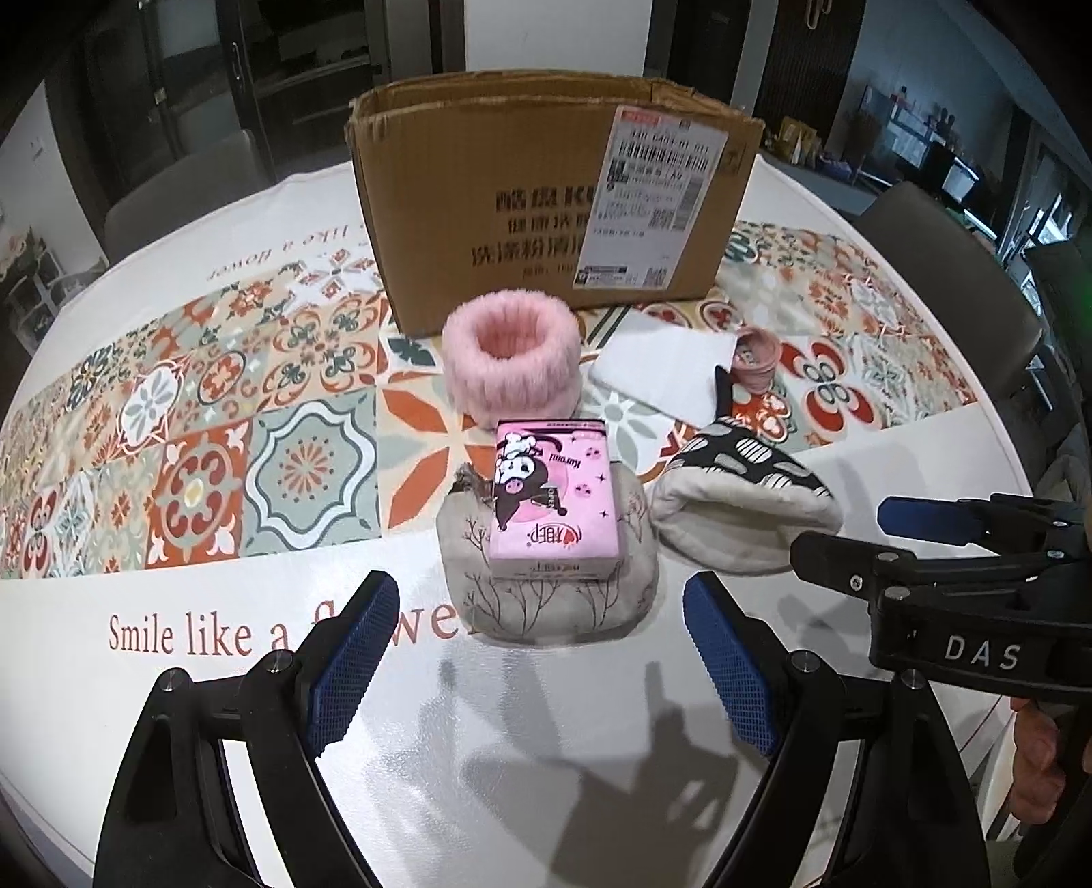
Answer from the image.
<question>Give me the width of the pink tissue pack, please. A rough figure will do.</question>
<answer>~0.05 meters</answer>
